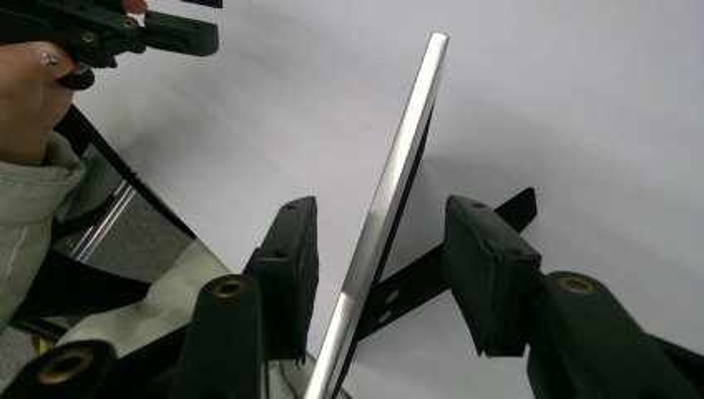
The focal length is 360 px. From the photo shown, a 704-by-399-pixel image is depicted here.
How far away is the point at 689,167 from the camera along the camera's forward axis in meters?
0.22

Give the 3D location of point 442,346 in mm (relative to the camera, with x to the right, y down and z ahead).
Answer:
(61, 99, 242)

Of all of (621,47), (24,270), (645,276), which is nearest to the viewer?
(645,276)

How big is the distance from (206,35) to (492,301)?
0.22 meters

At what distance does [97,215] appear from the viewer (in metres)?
1.34

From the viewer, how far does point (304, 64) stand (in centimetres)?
32.6

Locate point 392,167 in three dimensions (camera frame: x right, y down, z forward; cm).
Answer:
(1.3, -1.0, 11.3)

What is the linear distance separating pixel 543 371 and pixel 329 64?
298mm

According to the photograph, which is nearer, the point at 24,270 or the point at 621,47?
the point at 621,47

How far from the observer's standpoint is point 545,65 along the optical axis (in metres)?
0.26

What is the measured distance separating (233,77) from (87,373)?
0.34 metres

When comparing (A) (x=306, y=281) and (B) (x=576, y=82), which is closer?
(A) (x=306, y=281)

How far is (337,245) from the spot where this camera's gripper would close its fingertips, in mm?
173

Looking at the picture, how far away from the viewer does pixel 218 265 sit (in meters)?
0.39

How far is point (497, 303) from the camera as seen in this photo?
2.80 inches

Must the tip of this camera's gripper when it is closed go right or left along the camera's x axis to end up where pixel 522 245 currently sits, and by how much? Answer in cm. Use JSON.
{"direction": "right", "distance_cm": 2.6}

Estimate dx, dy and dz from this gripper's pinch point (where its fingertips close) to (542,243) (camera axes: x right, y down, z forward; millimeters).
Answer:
(115, 22, 121)

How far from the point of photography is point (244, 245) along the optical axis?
1.020 feet

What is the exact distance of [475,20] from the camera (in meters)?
0.28

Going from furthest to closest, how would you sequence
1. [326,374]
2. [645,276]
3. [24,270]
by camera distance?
[24,270], [645,276], [326,374]

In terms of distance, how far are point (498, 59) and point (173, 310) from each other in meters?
0.39

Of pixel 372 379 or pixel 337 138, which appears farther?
pixel 337 138

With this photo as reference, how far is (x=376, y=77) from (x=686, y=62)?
0.673 ft

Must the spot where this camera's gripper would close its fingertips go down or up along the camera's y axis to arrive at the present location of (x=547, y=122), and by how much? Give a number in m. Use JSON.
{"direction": "up", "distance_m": 0.060}

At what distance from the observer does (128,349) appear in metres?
0.31

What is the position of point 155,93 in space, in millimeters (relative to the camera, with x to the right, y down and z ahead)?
(-210, -113, 385)

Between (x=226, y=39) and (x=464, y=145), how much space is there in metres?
0.26
